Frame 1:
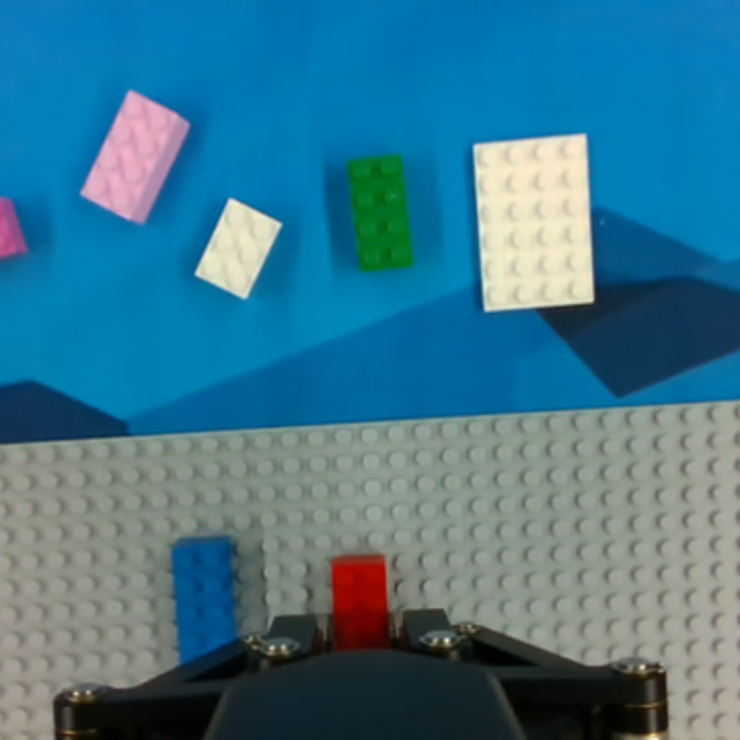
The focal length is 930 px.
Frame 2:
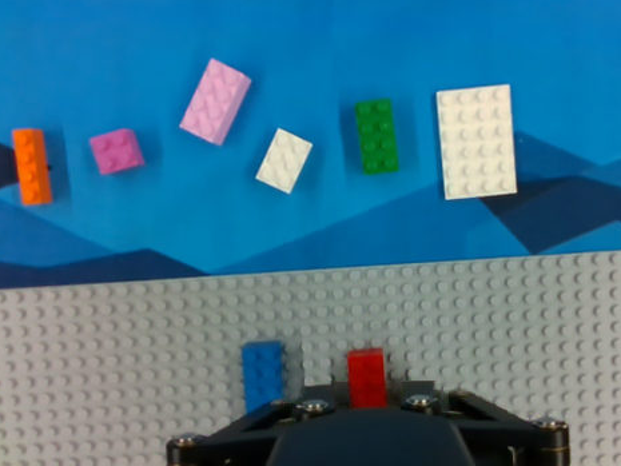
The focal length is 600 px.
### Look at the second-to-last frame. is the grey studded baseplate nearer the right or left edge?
Right

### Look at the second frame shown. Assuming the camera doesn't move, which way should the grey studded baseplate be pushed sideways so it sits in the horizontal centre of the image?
Right

